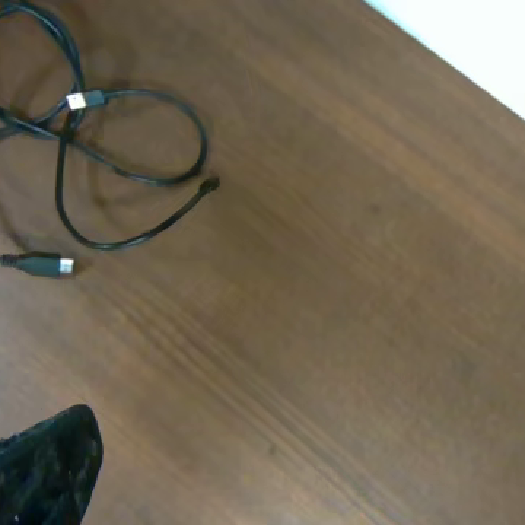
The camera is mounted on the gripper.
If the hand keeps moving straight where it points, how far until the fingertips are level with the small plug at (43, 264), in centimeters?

It's 29.8 centimeters.

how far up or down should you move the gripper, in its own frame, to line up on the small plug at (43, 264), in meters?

The gripper should go 0.101 meters down.

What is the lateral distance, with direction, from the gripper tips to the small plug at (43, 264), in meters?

About 0.254 meters to the left, I think.

